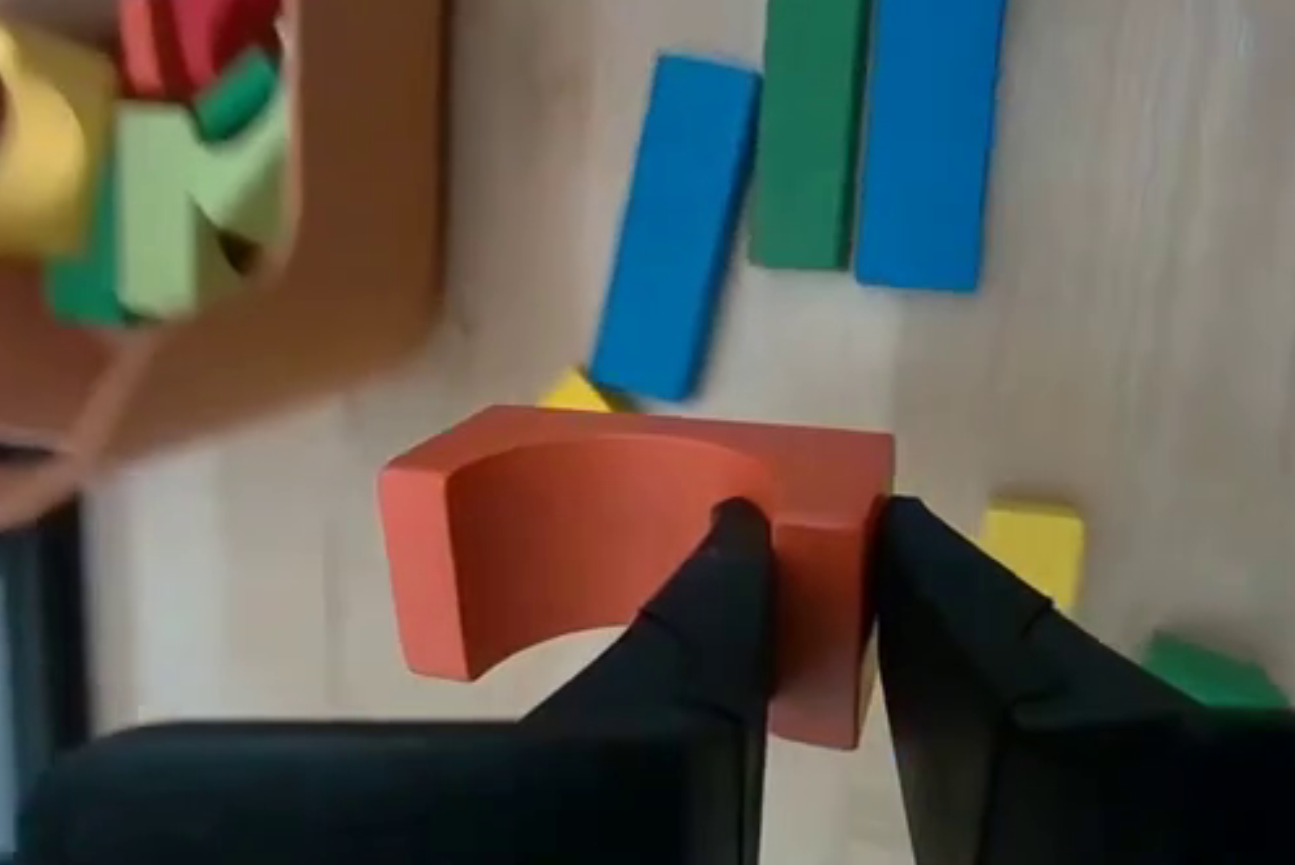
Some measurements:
Which wording, farther from or closer to, turns 'the orange arch block at (x=546, y=505) is ___ the lens than the blue block at (x=703, y=97)' into an incorrect statement?
[a] closer to [b] farther from
Answer: [b] farther from
If a grayscale depth render shows close things white and distant things black, which would be blacker, the orange arch block at (x=546, y=505) or the orange-red block at (x=197, y=11)?
[a] the orange-red block [b] the orange arch block
Answer: [a] the orange-red block
If something is placed just left of the yellow block at (x=6, y=205) in the picture, is it on the side of the yellow block at (x=6, y=205) that faces the orange arch block at (x=546, y=505)?
[a] no [b] yes
Answer: [a] no
From the camera's perspective, is 'to the right of the blue block at (x=703, y=97)' a wrong description of where the orange-red block at (x=197, y=11) is?
[a] yes [b] no
Answer: [a] yes
If the orange arch block at (x=546, y=505) and the orange-red block at (x=197, y=11) traded places, would the orange-red block at (x=197, y=11) end up to the left or right of the orange arch block at (x=546, y=505)?
[a] left [b] right
Answer: [b] right
If a marble started at the yellow block at (x=6, y=205) and rolled straight toward the right edge of the photo, would it cross the photo's centre line?
[a] yes [b] no
Answer: [a] yes
